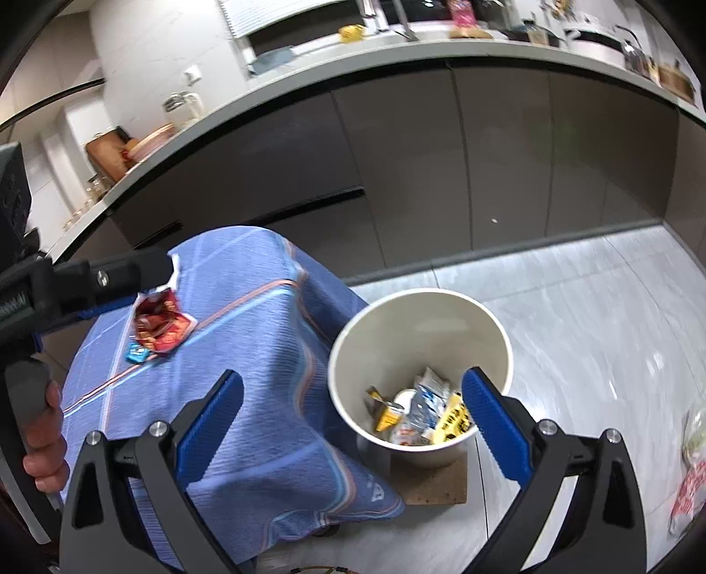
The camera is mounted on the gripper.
delta depth the surface at x=327, y=439 vs the surface at x=237, y=369, in inches? Digits only.
2.0
Estimate the camera's range to the brown cork-like square mat at pixel x=441, y=486. In inches, please. Digits only.
13.7
How far away from the viewer does the surface at x=381, y=403 sit, in inches? Digits only.
15.1
Quick sanity check: the surface at x=171, y=181 more than 50 inches out from the camera?
No.
In this picture, how far from the camera is the surface at x=515, y=212, in inches? Digits only.
32.2
depth of the surface at x=253, y=72
In inches, please. Digits only.
37.2
Please report the distance between the lens and the surface at x=321, y=475. In inches, please. Digits only.
7.7
